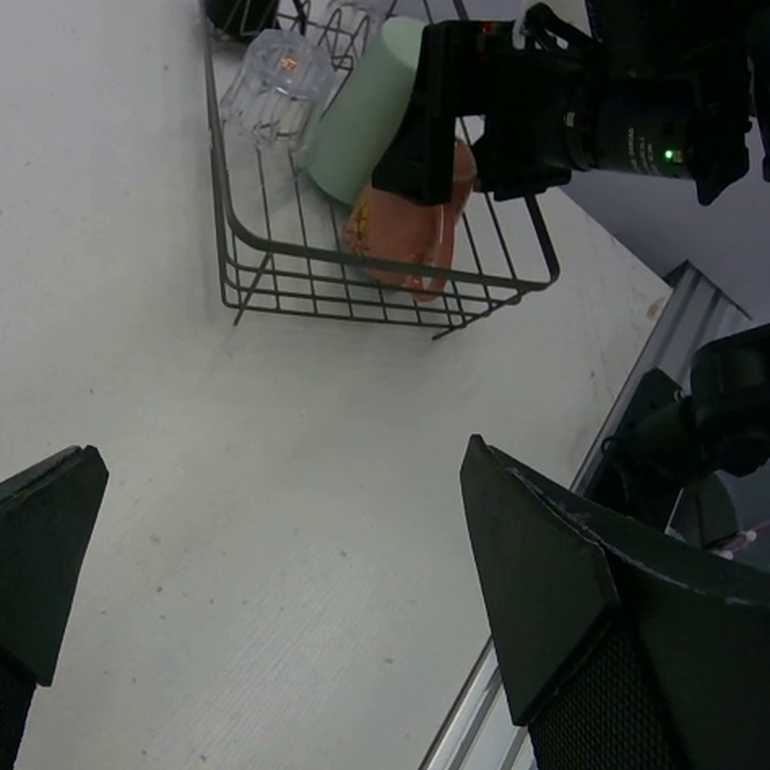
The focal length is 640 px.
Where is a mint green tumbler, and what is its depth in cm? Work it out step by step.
Pixel: (354, 132)
Endpoints: (321, 188), (418, 21)
Size in the image = sqrt((418 - 321)^2 + (188 - 21)^2) = 193 px
True size ≈ 14.3 cm
Depth = focal length * true size / size in the image = 640 * 14.3 / 193 = 47.4 cm
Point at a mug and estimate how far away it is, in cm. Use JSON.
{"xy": [390, 226], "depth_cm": 46.9}
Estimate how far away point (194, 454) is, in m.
0.420
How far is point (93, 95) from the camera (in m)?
0.528
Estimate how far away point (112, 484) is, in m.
0.391
